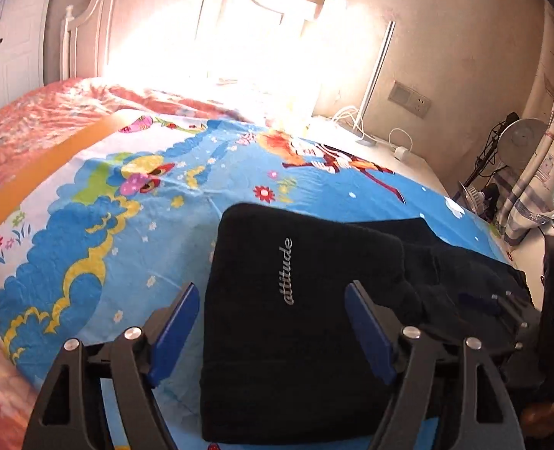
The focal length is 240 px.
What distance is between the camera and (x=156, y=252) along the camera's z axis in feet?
0.774

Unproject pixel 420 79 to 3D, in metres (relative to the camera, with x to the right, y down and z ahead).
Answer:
(0.552, -0.554, 0.653)

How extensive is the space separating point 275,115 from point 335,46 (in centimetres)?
41.0

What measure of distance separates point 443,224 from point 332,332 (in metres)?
0.401

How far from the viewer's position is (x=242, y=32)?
0.647 meters

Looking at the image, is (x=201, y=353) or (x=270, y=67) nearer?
(x=201, y=353)

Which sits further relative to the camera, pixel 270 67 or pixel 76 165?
pixel 270 67

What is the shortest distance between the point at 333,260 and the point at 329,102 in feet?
2.586

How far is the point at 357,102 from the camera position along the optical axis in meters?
0.783

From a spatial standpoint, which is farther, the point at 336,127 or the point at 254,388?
the point at 336,127

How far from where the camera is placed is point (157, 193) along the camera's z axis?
0.307 meters

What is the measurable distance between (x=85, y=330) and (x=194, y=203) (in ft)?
0.689

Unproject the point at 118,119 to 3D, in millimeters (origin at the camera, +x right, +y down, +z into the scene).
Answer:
(-394, -265, 448)

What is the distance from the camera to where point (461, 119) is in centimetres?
68.7

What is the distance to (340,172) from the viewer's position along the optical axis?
0.448m

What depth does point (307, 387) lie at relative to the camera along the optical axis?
145 millimetres

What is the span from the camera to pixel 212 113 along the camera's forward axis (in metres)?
0.546

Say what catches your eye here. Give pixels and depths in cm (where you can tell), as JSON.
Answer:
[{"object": "fan", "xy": [523, 138]}, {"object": "white headboard", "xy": [94, 31]}, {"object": "cartoon-print bedsheet", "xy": [129, 219], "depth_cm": 26.2}]
